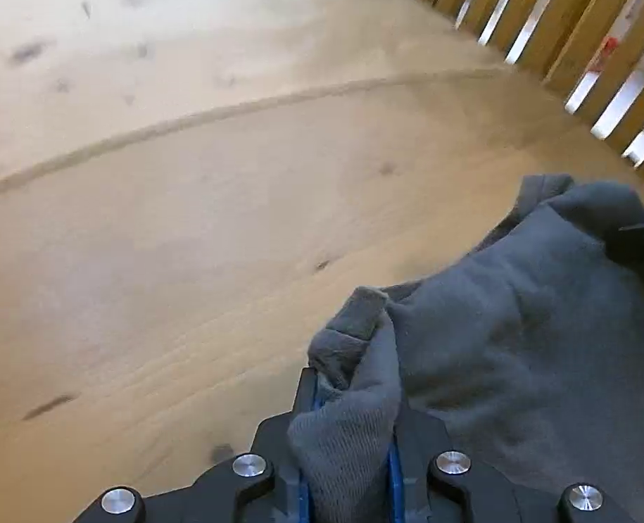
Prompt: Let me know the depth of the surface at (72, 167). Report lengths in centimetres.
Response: 24.4 cm

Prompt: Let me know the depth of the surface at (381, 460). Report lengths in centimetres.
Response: 8.7 cm

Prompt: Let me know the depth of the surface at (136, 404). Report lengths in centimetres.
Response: 17.6 cm

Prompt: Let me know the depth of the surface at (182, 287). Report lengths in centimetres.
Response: 21.8 cm

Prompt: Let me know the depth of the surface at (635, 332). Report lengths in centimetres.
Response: 19.8 cm

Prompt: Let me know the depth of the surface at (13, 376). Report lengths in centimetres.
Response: 16.3 cm

